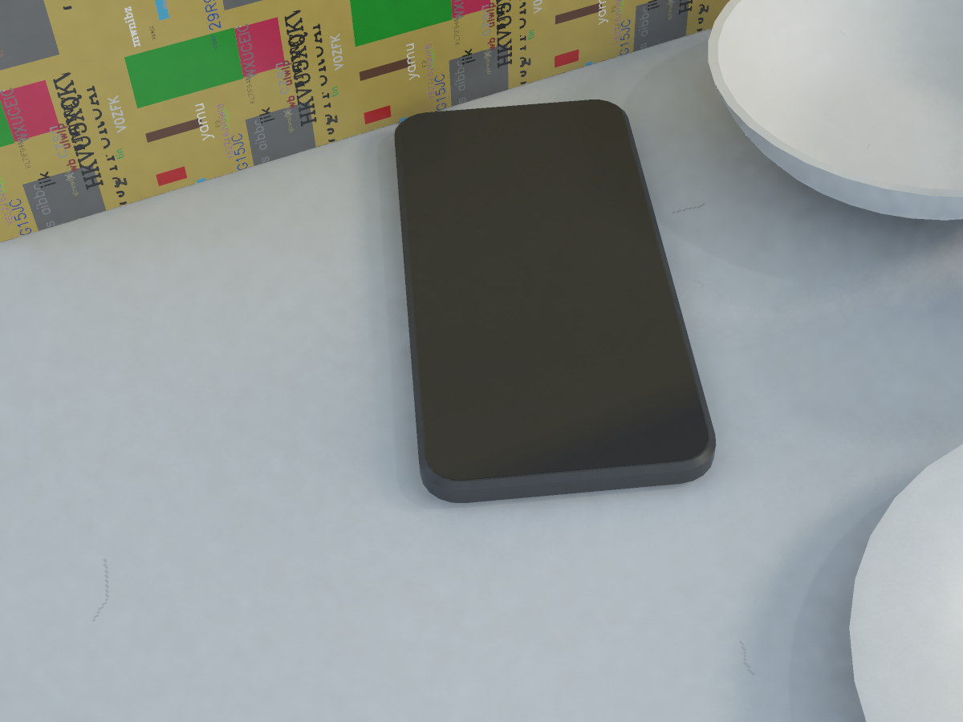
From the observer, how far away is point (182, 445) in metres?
0.353

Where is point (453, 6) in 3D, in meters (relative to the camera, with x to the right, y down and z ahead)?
(-0.009, -0.110, 0.424)

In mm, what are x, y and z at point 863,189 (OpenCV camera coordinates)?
(104, -47, 371)

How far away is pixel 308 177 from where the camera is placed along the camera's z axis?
0.428 metres

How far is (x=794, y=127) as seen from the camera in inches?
16.98

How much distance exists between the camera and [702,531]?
329 mm

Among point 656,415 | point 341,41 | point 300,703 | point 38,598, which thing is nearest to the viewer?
point 300,703

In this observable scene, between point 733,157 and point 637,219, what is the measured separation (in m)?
0.051

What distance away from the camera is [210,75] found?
1.321ft

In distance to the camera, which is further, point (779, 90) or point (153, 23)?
point (779, 90)

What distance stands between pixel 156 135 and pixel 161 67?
2.3 centimetres

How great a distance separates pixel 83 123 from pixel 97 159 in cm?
1.3

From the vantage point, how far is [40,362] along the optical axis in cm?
37.5

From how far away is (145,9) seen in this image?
1.246 ft

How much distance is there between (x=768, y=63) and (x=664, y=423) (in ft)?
0.506

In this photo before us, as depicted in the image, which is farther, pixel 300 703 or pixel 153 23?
pixel 153 23

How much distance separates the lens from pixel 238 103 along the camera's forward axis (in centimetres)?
41.3

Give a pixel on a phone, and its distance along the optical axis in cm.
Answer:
(542, 308), 37.2 cm
